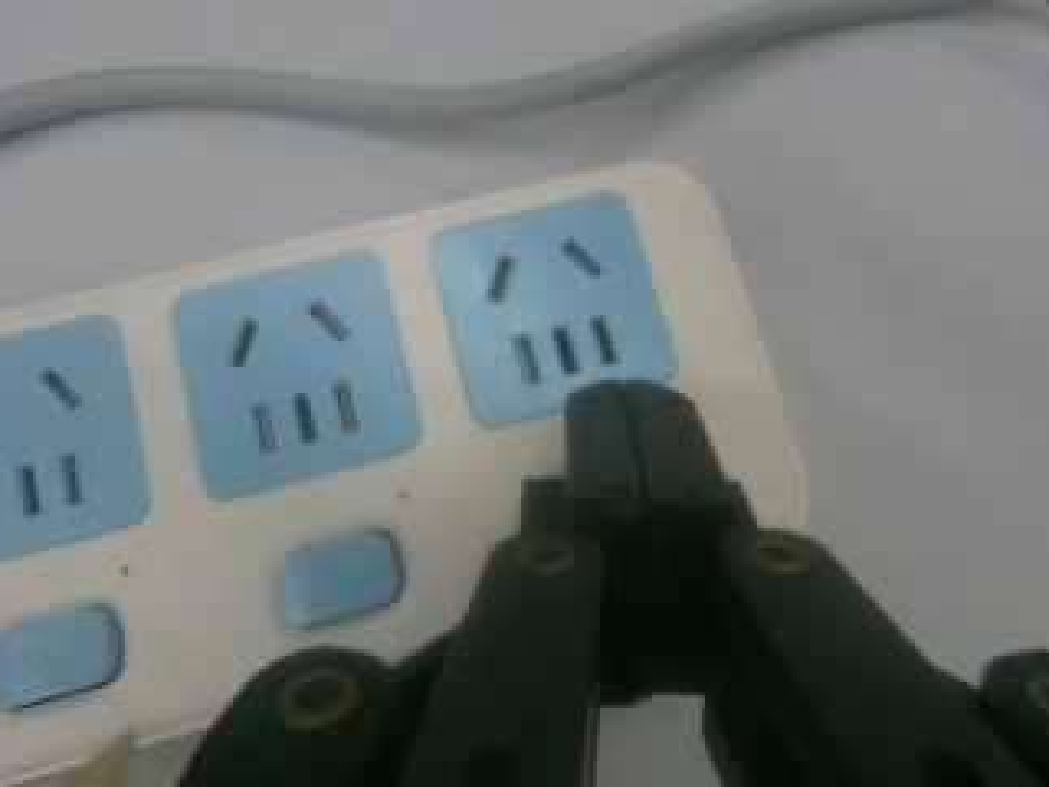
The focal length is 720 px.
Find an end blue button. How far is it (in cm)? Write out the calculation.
Position in the image: (57, 657)
Endpoints: (40, 621), (61, 693)
Span in the image = sqrt((61 - 40)**2 + (693 - 621)**2) = 75 px
Real span ~ 1.1 cm
Depth = focal length * real span / span in the image = 720 * 1.1 / 75 = 10.6 cm
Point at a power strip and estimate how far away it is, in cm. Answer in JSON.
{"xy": [204, 460], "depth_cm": 10.8}
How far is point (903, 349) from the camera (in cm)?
15.0
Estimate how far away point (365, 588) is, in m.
0.105
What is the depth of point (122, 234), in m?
0.146
